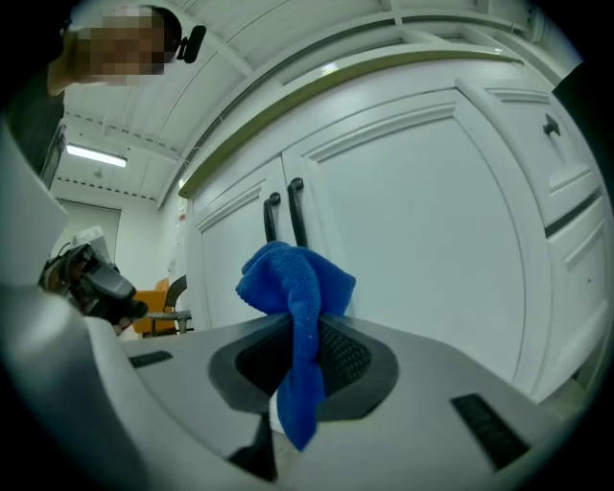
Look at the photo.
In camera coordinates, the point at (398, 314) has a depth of 12 centimeters.
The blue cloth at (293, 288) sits 10 centimeters from the camera.
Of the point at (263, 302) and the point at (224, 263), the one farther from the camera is the point at (224, 263).
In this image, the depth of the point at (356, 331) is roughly 7 centimeters.
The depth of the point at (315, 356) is 9 centimeters.
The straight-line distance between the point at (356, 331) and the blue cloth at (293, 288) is 5 centimeters.
